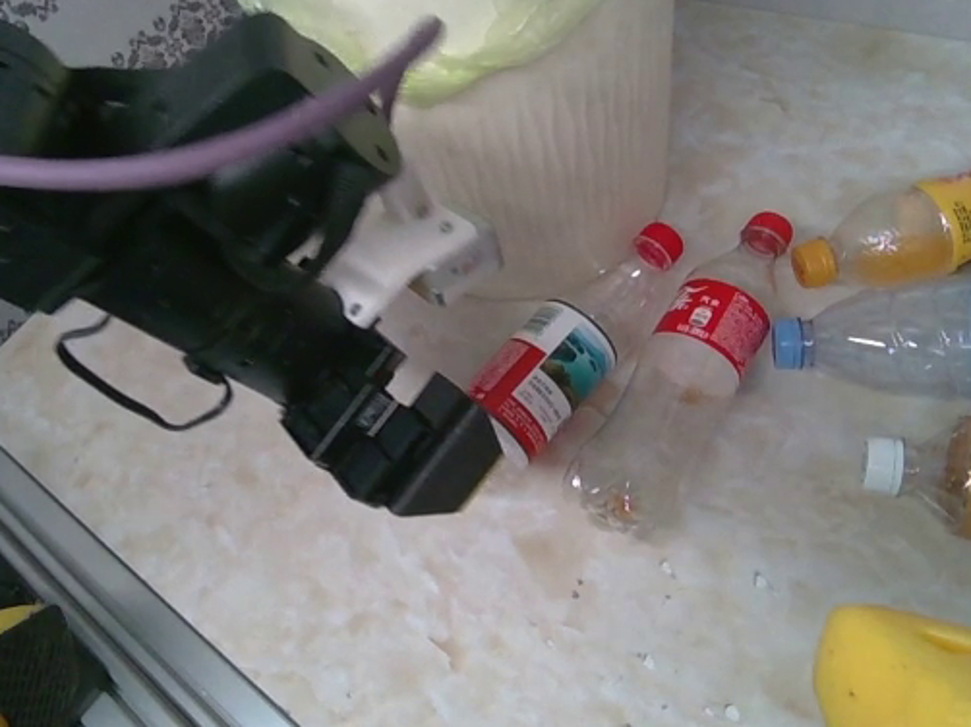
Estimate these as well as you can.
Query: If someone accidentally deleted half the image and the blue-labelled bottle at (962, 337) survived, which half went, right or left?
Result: left
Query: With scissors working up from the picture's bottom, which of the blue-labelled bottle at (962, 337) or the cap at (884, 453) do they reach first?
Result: the cap
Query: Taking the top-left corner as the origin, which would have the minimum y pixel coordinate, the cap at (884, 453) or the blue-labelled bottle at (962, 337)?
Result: the blue-labelled bottle
